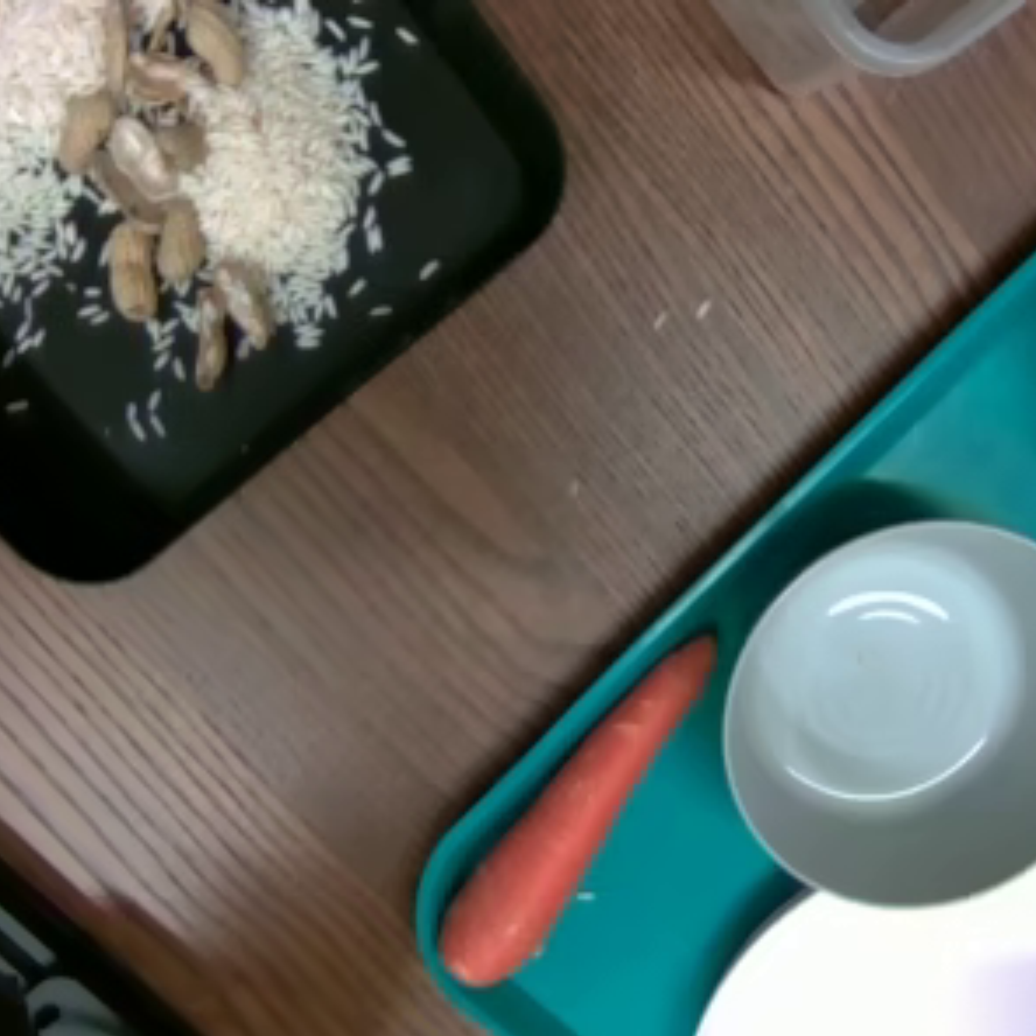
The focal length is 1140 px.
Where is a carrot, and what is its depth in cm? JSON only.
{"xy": [512, 897], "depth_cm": 36.0}
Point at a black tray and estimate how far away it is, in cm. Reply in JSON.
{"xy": [92, 495], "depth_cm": 34.5}
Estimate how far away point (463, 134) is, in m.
0.327
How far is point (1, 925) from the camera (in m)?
0.368
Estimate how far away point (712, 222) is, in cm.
33.9
